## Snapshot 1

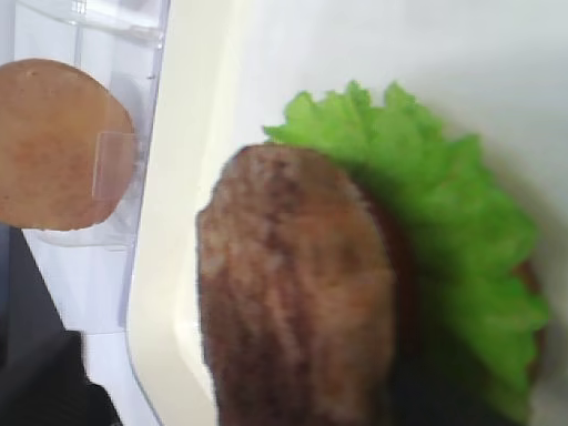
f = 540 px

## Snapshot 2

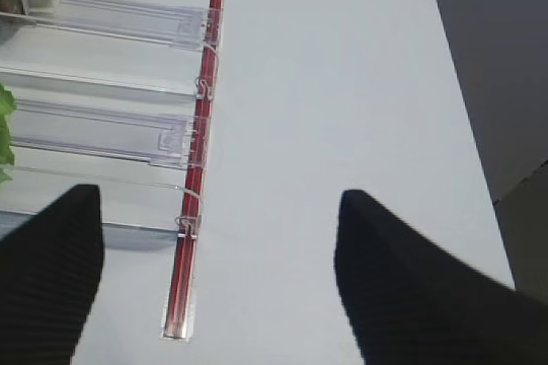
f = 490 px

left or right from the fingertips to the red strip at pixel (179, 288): Left.
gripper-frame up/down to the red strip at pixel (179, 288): 5.0 inches down.
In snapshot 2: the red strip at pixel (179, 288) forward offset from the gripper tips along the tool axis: 4.6 inches.
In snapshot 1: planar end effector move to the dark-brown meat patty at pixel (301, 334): 0.6 inches to the right and 0.5 inches up.
